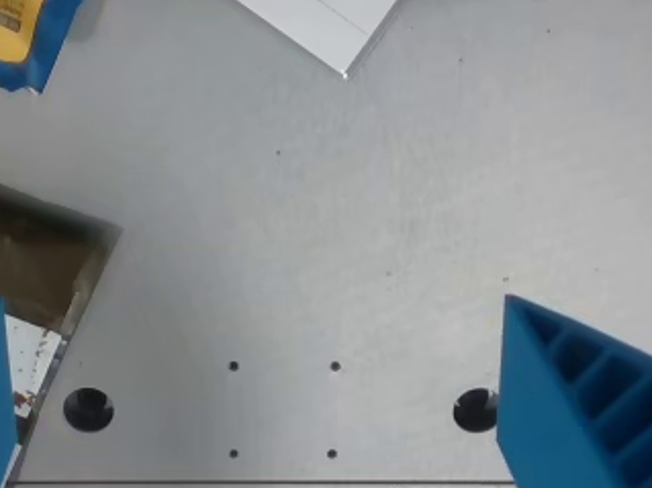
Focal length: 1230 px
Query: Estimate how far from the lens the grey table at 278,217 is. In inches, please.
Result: 16.3 in
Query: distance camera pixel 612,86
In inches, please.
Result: 15.9 in
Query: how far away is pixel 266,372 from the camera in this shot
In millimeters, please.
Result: 435 mm
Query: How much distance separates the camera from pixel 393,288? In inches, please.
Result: 16.8 in
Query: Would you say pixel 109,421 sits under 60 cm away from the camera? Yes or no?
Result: yes
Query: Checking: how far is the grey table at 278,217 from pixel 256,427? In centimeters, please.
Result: 8.1 cm
